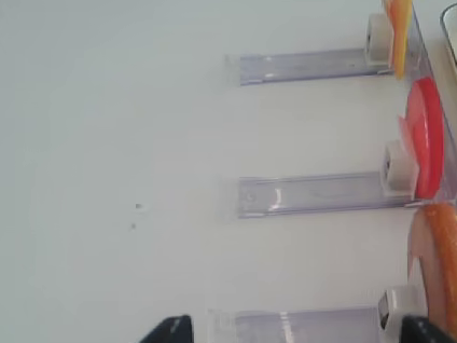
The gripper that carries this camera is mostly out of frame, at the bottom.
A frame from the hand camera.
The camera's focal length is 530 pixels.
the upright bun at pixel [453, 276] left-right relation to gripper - Right
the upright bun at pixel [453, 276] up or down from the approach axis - Down
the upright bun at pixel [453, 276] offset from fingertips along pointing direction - 4 in
